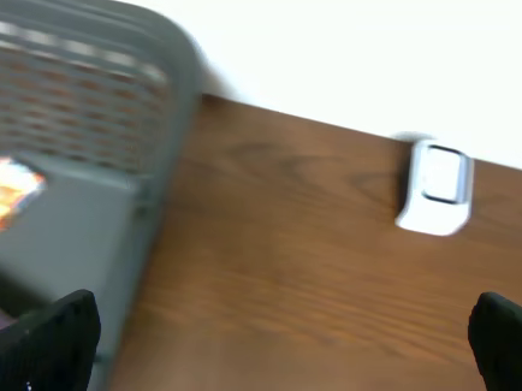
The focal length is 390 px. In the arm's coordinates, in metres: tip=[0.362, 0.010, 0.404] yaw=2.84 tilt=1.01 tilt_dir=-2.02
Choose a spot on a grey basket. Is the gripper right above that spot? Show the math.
Grey basket: at (47, 73)
Spot straight below the gripper: (195, 386)
Gap right in the picture: about -0.179 m
Gap up in the picture: about 0.251 m
Picture right, in the arm's axes = (cos(yaw), sin(yaw)) = (cos(2.84), sin(2.84)) = (-0.955, 0.297)
Picture up, in the arm's axes = (-sin(yaw), cos(yaw)) = (-0.297, -0.955)
Move = gap right * picture right + gap up * picture up = -0.179 * (-0.955, 0.297) + 0.251 * (-0.297, -0.955) = (0.096, -0.293) m
Goal = tip + move = (0.362, 0.010) + (0.096, -0.293) = (0.458, -0.283) m
Distance to move = sqrt(0.096^2 + (-0.293)^2) = 0.308 m
Lined up (within 0.02 m)? 0.308 >= 0.02, so no
